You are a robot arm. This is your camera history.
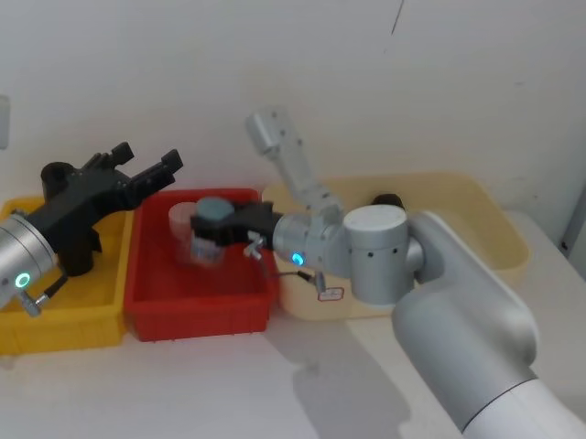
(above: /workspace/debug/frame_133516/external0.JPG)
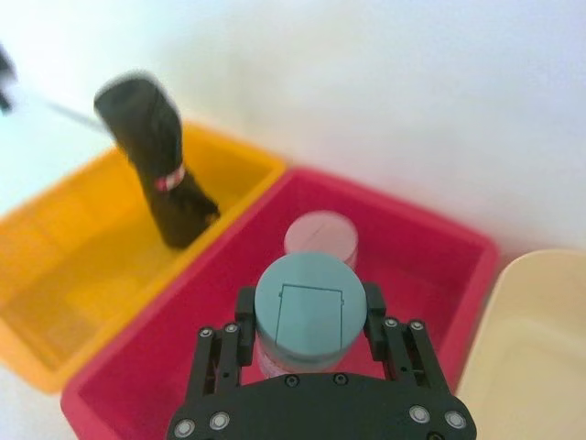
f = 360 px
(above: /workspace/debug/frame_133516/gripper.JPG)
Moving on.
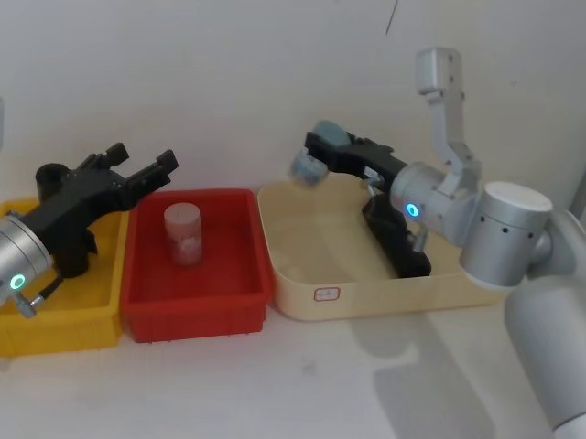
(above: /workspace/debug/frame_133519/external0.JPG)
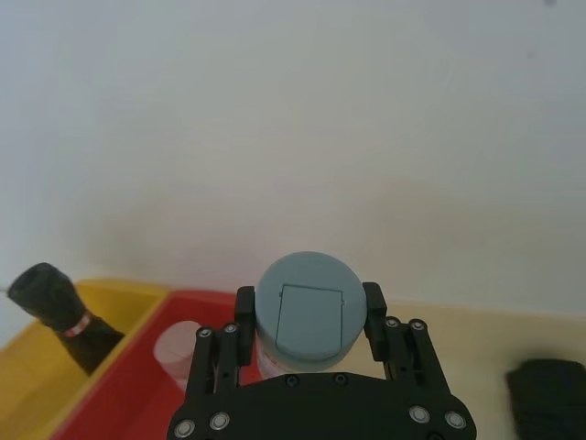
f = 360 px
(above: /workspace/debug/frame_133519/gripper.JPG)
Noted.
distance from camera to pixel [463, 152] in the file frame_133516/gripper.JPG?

Roughly 24.5 centimetres from the viewpoint.

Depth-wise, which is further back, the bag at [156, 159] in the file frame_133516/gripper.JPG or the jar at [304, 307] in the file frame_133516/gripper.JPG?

The bag is farther.

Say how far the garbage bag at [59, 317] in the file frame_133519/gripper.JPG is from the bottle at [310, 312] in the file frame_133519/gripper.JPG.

That's roughly 34.3 centimetres.

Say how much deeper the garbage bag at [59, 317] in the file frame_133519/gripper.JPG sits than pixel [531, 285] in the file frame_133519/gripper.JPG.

That's about 10.1 centimetres.

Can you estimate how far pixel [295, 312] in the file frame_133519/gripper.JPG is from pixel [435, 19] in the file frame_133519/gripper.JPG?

Approximately 17.1 centimetres.

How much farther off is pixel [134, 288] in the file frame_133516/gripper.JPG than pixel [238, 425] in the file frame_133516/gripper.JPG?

23.7 centimetres farther.

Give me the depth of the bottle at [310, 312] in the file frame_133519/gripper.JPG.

Maybe 15.5 centimetres.

